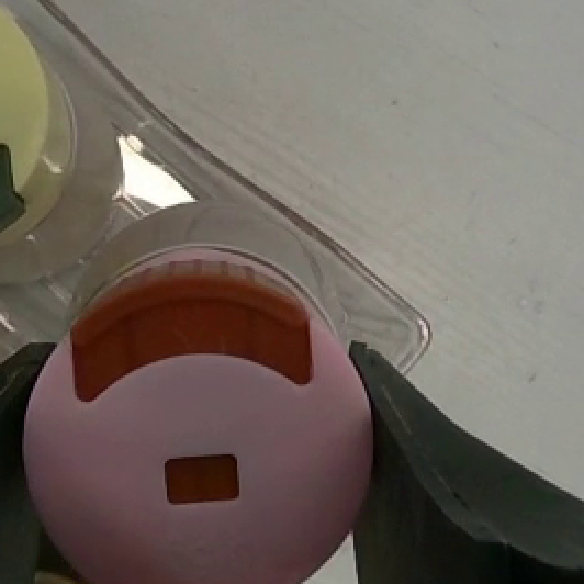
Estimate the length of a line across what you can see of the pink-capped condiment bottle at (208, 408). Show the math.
Real size ≈ 4.7 cm
Opposite edges: (27, 478), (346, 356)
Size in the image = sqrt((346 - 27)^2 + (478 - 356)^2) = 342 px
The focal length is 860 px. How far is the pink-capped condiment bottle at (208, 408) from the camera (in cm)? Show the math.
Depth = focal length * real size / size in the image = 860 * 4.7 / 342 = 11.8 cm
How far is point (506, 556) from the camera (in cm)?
6.5
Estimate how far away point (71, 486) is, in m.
0.12
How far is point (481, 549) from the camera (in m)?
0.07
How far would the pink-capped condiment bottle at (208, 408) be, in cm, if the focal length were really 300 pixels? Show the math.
Depth = focal length * real size / size in the image = 300 * 4.7 / 342 = 4.1 cm
